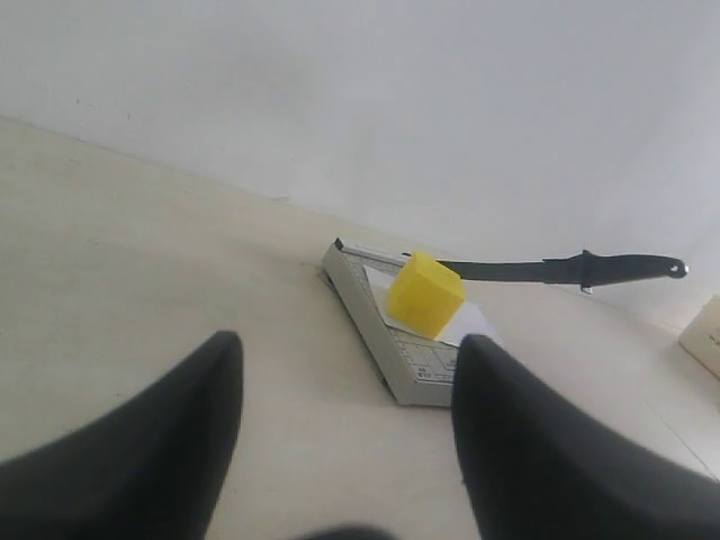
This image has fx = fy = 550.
What depth does the camera see the surface at (623, 331) at? The depth is 1026 millimeters.
Out of the cube at (426, 295) and the surface at (699, 252), which one is the farther away? The surface at (699, 252), I'd say.
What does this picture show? Two dark, blurry gripper fingers frame a pale surface where a yellow cube sits on a grey, slanted object with white paper on it, beside a black knife-like object, with a plain pale wall behind.
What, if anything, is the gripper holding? Nothing
I want to know how far the cube at (426, 295) is from the surface at (623, 331). The distance is about 628 millimeters.
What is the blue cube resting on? The cube is yellow, not blue; it's on a grey, slanted object.
